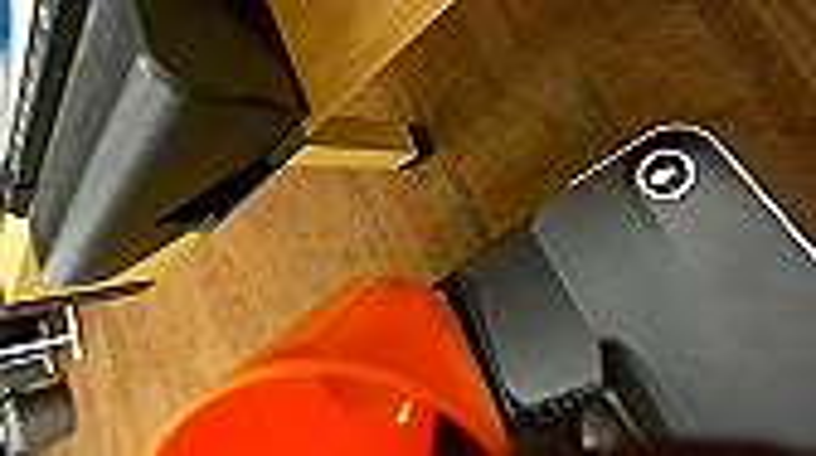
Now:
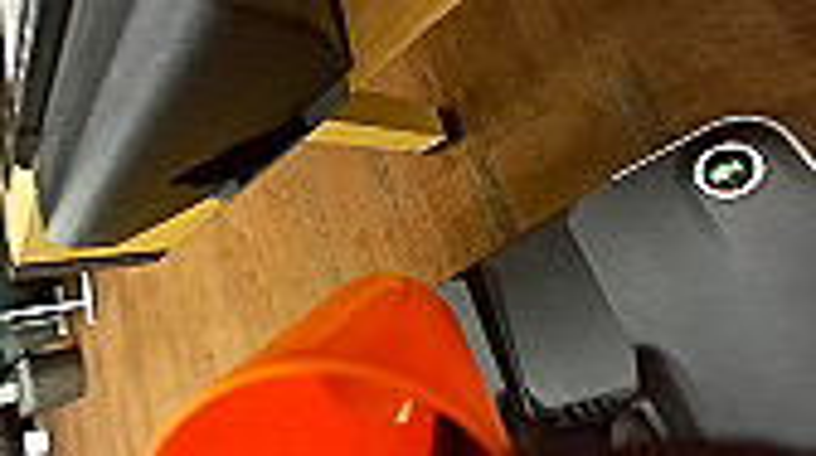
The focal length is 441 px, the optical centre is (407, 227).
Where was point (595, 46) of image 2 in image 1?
[549, 62]
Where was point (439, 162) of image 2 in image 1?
[415, 176]
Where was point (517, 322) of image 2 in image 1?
[492, 325]
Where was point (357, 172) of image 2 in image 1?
[337, 191]
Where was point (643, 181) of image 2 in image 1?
[593, 188]
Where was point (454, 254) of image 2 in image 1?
[434, 264]
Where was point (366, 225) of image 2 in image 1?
[349, 241]
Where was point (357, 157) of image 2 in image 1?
[335, 177]
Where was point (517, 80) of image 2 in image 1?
[481, 96]
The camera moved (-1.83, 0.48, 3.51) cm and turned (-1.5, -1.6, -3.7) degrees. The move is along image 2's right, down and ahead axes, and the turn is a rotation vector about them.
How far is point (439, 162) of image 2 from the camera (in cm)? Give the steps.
In image 1: (415, 176)
Lens distortion: small
With the camera's turn undone = (415, 176) rotated by (1.5, 1.6, 3.7) degrees = (431, 165)
Disparity in x = 431 - 439 = -8 px, too small to triangulate
Depth by eye ≈ 104.1 cm
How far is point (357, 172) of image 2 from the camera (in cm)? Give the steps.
In image 1: (337, 191)
Lens distortion: small
With the camera's turn undone = (337, 191) rotated by (1.5, 1.6, 3.7) degrees = (352, 175)
Disparity in x = 352 - 357 = -5 px, too small to triangulate
Depth by eye ≈ 125.9 cm
